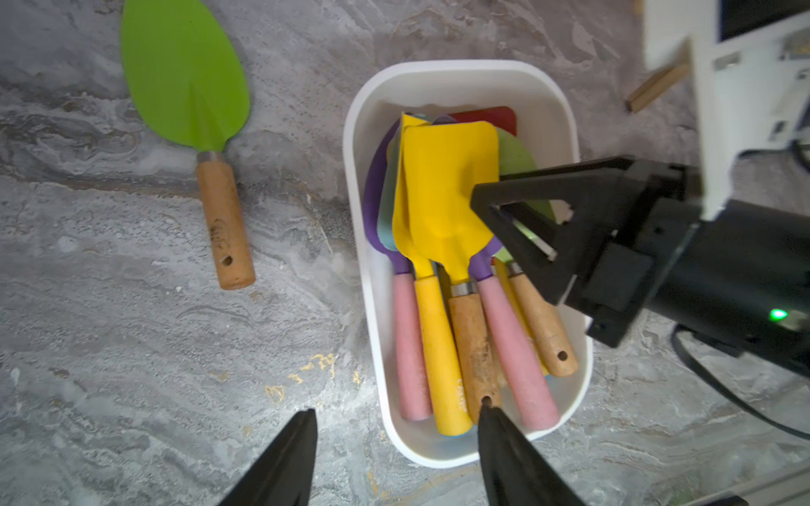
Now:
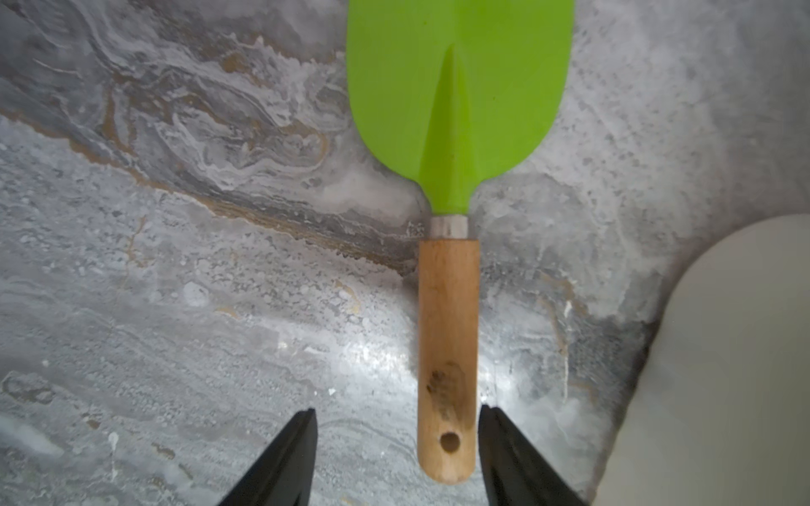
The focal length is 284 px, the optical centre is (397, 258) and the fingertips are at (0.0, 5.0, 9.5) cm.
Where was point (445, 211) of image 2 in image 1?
[202, 150]
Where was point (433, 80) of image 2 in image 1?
[182, 94]
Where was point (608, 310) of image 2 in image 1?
[332, 193]
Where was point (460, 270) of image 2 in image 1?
[213, 174]
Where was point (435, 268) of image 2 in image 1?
[200, 177]
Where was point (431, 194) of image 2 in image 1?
[198, 148]
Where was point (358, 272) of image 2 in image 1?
[175, 205]
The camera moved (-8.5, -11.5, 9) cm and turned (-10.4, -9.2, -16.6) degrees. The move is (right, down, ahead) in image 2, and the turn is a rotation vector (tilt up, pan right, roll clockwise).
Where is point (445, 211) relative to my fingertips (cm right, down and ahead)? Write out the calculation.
In image 1: (202, 150)
Lens distortion: small
Without the rotation = (202, 150) rotated by (10.4, 9.2, 16.6) degrees = (292, 51)
Disparity in y = 51 - 211 = -160 px
Pixels from centre = 51 - 258 = -207 px
Depth = (focal length * move down - pixels from centre * move ahead) / disparity = (284 * (-11.5) - (-207) * 9) / (-160) = (-3266 - (-1863)) / (-160) = -1403 / (-160) = 8.8 cm
Right of the camera = (x - centre x) * depth / focal length = (445 - 397) * 8.8 / 284 = 1.5 cm
Down from the camera = (y - centre y) * depth / focal length = (211 - 258) * 8.8 / 284 = -1.5 cm
Offset = (right, down, depth) - fingertips = (1.5, -1.5, 8.8) - (0.0, 5.0, 9.5) = (1.5, -6.5, -0.7) cm
Would closing now pinch that exact spot? no
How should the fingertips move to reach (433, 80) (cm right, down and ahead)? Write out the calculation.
In image 1: (182, 94)
Lens distortion: small
Without the rotation = (182, 94) rotated by (10.4, 9.2, 16.6) degrees = (284, -17)
Disparity in x = 284 - 433 = -149 px
Pixels from centre = 284 - 397 = -113 px
Depth = (focal length * move right - pixels from centre * move ahead) / disparity = (284 * (-8.5) - (-113) * 9) / (-149) = (-2414 - (-1017)) / (-149) = -1397 / (-149) = 9.4 cm
Right of the camera ≈ 1.2 cm
Down from the camera ≈ -5.5 cm
Offset = (right, down, depth) - fingertips = (1.2, -5.5, 9.4) - (0.0, 5.0, 9.5) = (1.2, -10.5, -0.1) cm
Would closing now pinch that exact spot? no
